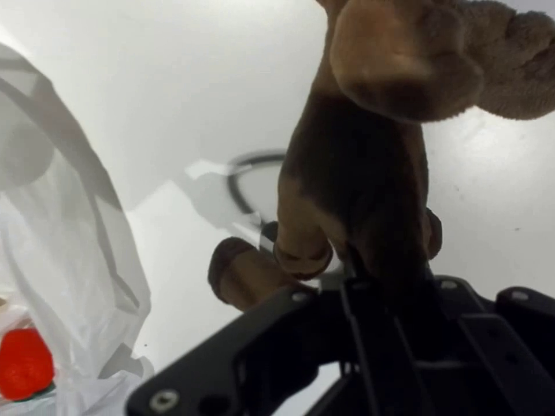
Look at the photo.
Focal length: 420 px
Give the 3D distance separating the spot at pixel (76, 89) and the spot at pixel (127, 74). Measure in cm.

3.3 cm

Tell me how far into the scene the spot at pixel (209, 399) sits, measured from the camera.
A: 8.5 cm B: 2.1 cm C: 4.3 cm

A: 8.5 cm

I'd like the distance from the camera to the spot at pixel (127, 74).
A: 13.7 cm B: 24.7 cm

B: 24.7 cm

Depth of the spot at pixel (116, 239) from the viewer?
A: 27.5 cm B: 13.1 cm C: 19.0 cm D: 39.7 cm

A: 27.5 cm

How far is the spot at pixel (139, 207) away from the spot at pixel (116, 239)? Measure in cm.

2.4 cm

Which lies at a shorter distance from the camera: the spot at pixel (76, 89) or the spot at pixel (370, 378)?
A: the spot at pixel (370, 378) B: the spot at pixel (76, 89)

A: the spot at pixel (370, 378)

